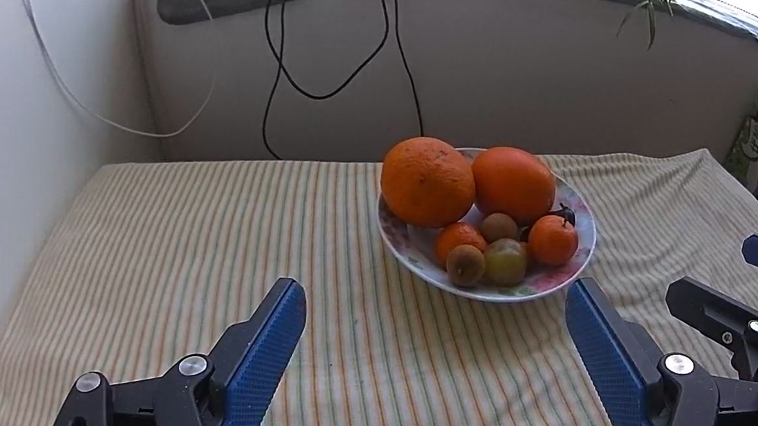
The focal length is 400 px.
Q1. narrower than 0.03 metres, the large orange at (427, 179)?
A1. no

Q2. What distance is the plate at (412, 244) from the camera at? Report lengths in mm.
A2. approximately 300 millimetres

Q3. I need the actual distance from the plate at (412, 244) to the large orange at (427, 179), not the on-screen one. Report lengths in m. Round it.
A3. approximately 0.05 metres

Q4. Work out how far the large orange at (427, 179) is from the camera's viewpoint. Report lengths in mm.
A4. approximately 285 millimetres

